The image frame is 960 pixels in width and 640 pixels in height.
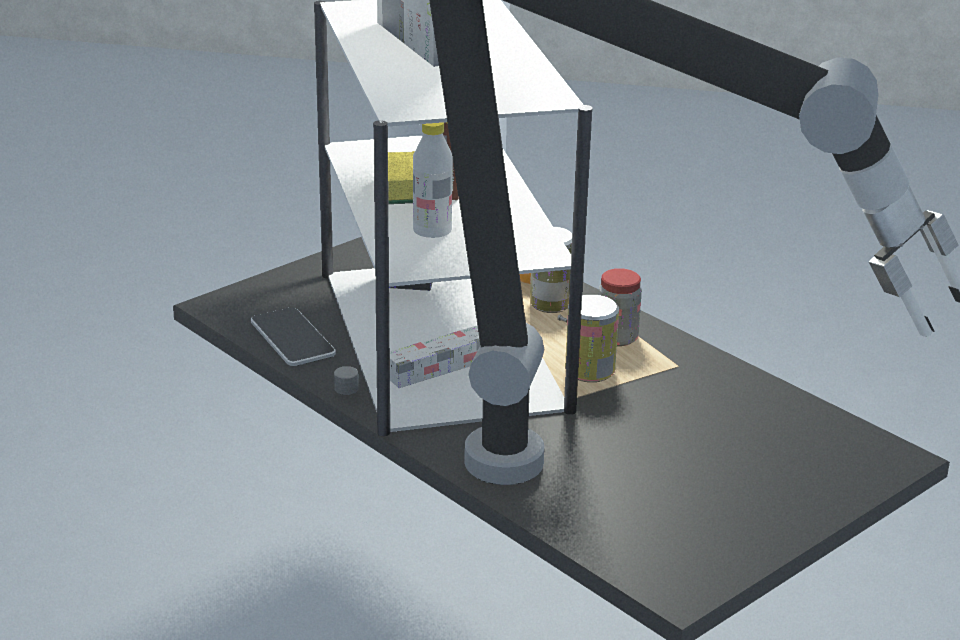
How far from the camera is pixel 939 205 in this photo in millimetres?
4860

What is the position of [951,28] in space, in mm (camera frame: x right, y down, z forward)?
(1493, -923, 5386)

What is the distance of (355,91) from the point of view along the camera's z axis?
5.562m

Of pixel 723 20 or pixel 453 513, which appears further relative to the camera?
pixel 723 20

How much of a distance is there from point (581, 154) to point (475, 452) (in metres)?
0.416

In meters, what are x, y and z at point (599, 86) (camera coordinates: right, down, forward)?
(0.396, -0.774, 5.641)

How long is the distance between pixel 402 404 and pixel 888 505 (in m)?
0.681

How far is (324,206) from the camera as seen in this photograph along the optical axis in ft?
8.839

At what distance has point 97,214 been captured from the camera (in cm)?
470.9

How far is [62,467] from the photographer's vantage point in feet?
11.852

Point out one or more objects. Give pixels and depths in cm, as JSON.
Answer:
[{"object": "box", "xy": [433, 357], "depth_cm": 245.8}, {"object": "cylinder", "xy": [346, 380], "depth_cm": 242.9}]

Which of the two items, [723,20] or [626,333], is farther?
[723,20]

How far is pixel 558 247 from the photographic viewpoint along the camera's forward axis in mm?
2345

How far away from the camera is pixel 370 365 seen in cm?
250.3

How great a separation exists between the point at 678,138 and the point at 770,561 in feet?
10.741

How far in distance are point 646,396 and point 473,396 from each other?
0.250 metres

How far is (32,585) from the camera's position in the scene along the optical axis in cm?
325.8

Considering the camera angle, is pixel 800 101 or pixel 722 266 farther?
pixel 722 266
